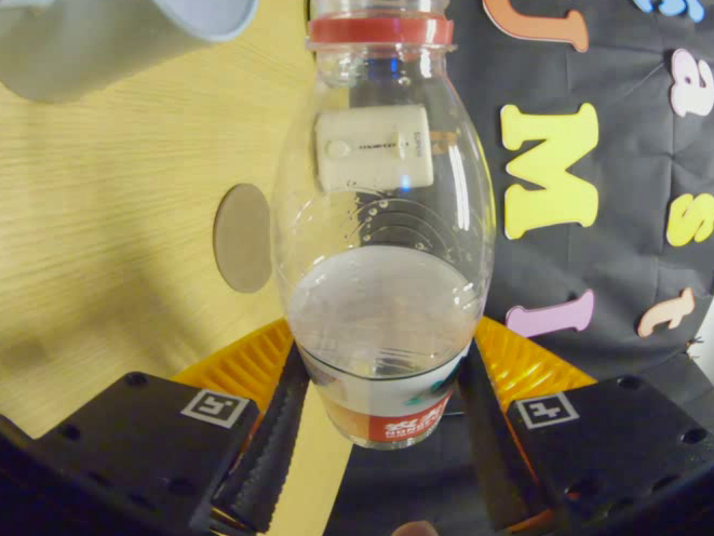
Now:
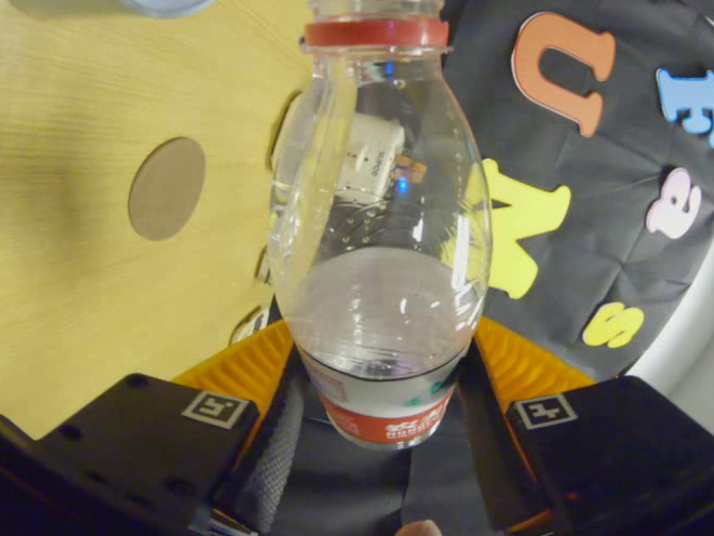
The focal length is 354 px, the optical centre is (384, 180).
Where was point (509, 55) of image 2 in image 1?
[481, 5]
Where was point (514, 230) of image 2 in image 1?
[559, 161]
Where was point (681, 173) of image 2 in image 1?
[681, 53]
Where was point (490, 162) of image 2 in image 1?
[510, 107]
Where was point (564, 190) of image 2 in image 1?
[587, 107]
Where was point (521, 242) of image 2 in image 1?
[570, 170]
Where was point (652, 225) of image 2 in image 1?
[680, 109]
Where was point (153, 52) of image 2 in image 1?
[179, 107]
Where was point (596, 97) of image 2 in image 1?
[575, 14]
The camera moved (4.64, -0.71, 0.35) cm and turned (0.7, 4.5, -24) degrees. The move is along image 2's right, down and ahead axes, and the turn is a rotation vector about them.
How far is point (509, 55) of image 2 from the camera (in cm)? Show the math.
Match in image 1: (481, 5)
Lens distortion: too large to triangulate
Depth ~ 79.4 cm
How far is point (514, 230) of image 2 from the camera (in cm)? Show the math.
Match in image 1: (559, 161)
Lens distortion: too large to triangulate
Depth ~ 85.9 cm
